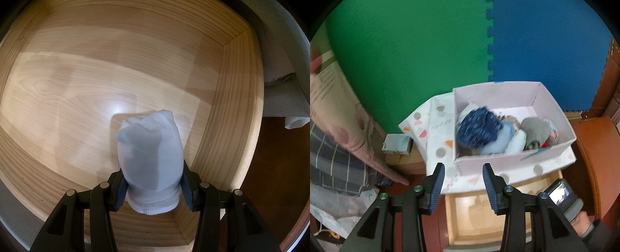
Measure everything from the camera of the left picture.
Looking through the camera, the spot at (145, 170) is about 85 millimetres away.
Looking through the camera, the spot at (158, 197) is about 91 millimetres away.
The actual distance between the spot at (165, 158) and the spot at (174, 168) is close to 12 millimetres.
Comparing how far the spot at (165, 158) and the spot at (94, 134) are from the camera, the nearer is the spot at (165, 158).
